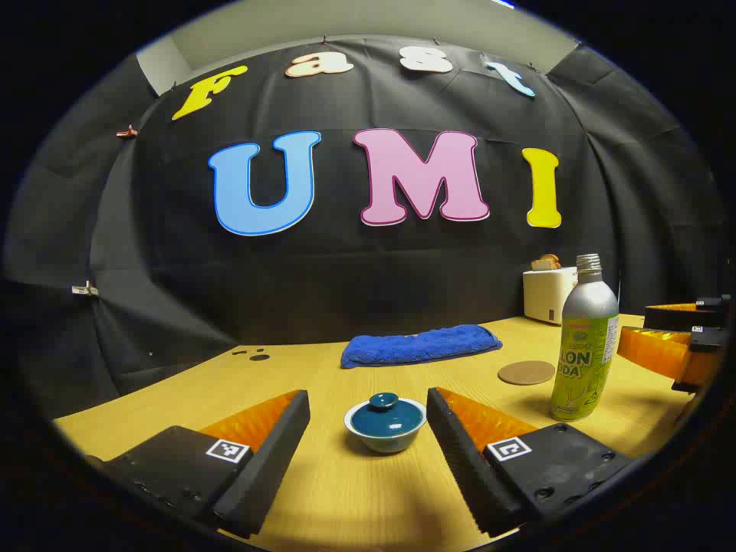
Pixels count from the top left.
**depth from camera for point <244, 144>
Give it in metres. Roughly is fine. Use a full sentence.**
Point <244, 144> appears at a camera distance of 0.53 m.

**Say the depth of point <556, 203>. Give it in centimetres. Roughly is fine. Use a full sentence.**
The z-distance from the camera to point <556, 203> is 59 cm.

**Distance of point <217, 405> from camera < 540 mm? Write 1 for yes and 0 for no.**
1

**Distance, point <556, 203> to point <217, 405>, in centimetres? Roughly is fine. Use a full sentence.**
Point <556, 203> and point <217, 405> sit about 103 cm from each other.

